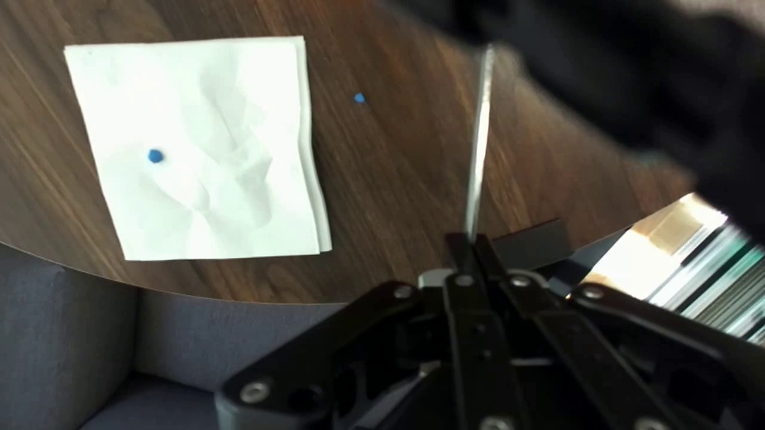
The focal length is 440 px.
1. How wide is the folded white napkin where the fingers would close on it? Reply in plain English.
Looks like 12 cm.
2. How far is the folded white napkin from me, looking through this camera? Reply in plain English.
Depth: 24 cm.
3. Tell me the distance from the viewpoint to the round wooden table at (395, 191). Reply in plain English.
25 cm or so.
